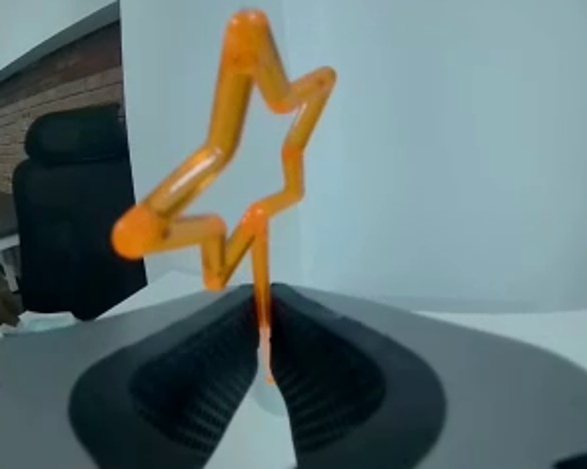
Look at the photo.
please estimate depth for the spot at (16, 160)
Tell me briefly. In camera coordinates, the spot at (16, 160) has a depth of 122.7 centimeters.
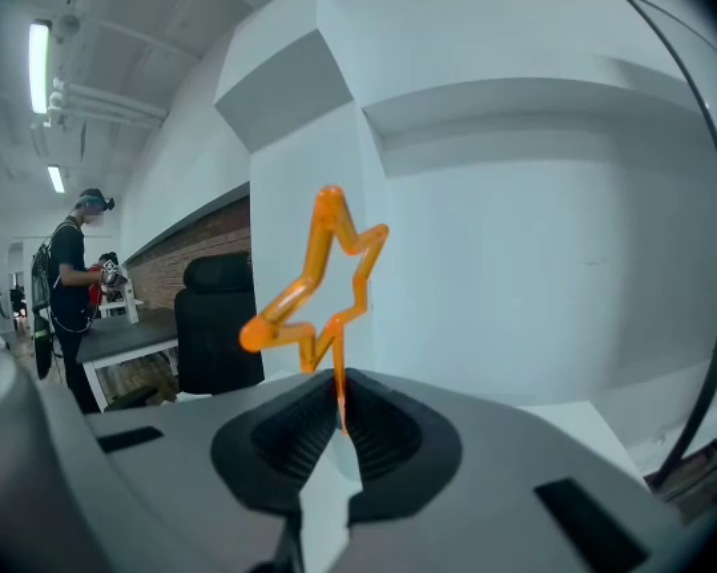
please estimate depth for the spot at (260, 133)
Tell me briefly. In camera coordinates, the spot at (260, 133) has a depth of 47.6 centimeters.
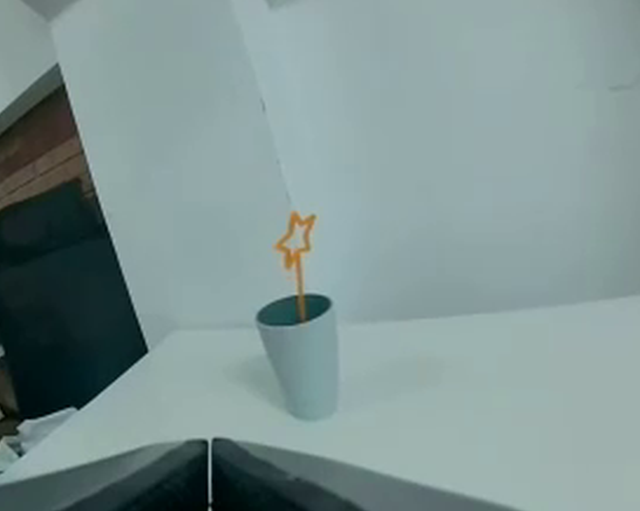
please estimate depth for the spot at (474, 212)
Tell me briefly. In camera coordinates, the spot at (474, 212) has a depth of 64.5 centimeters.
